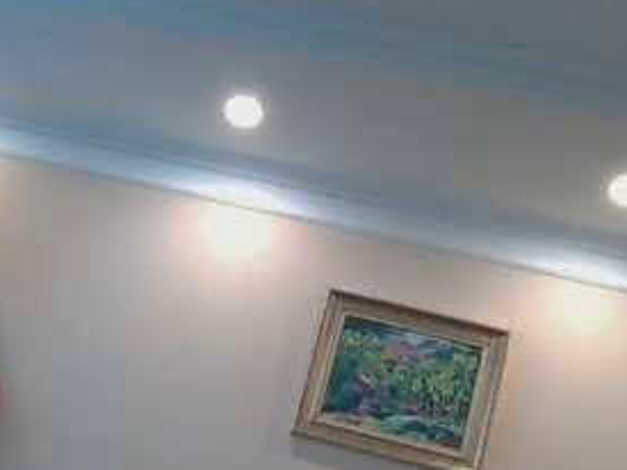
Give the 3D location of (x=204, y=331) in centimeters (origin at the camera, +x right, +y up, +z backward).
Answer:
(-48.4, -43.0, -389.6)

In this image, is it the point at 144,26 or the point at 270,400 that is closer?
the point at 144,26

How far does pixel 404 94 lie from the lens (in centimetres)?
336.8

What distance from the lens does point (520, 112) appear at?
3.299 m

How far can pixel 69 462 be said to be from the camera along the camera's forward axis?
367.9 centimetres

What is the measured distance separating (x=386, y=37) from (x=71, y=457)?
2.127 metres

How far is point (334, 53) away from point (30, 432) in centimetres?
203.1

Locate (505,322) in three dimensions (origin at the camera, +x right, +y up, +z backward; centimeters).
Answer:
(82.3, -38.6, -389.5)

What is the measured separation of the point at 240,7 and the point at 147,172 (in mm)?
1182

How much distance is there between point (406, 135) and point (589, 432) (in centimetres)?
144.1

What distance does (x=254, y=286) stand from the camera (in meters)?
3.972

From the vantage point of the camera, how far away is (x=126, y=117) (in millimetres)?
4094

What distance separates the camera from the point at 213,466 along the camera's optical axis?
12.048 feet

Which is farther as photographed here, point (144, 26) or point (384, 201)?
point (384, 201)

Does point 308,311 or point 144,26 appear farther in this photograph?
point 308,311

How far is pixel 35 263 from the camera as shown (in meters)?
4.021

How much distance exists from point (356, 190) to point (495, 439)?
1.264m

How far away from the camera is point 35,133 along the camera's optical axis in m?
4.266

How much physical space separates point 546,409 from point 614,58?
148.3 centimetres

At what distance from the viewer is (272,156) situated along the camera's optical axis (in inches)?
162.05

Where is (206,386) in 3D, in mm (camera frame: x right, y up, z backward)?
(-465, -658, -3802)
